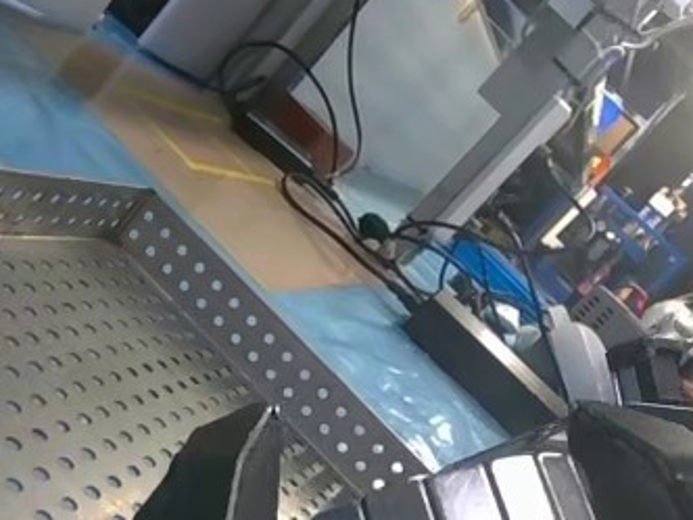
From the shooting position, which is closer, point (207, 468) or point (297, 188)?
point (207, 468)

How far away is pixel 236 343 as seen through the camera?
45.9cm

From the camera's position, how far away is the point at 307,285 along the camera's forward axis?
2.231 feet

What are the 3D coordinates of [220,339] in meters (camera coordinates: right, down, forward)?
(-0.071, 0.045, 0.459)

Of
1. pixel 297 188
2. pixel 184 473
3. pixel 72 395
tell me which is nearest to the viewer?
pixel 184 473

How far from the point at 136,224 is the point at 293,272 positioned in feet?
0.720

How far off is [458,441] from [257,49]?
0.643 metres

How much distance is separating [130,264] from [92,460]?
187 millimetres

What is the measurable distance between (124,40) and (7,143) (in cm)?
51.0

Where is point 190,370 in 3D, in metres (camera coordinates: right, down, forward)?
(-0.079, 0.057, 0.416)

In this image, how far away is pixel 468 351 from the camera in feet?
2.670

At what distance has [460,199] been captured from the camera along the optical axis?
1.003m

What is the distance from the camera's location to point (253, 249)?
0.648 metres

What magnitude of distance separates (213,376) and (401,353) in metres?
0.331

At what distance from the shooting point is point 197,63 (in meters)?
1.039

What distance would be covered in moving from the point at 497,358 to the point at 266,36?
53.6 cm

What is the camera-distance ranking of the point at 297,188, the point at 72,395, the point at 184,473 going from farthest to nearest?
1. the point at 297,188
2. the point at 72,395
3. the point at 184,473

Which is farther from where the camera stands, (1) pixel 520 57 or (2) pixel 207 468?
(1) pixel 520 57

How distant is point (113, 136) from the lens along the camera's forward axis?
1.999ft

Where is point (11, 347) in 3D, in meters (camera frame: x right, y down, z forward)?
(-0.131, 0.034, 0.317)

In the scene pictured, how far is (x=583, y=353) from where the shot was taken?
1.112m

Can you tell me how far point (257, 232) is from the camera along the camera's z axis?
693 millimetres

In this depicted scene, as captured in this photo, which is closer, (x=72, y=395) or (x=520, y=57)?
(x=72, y=395)
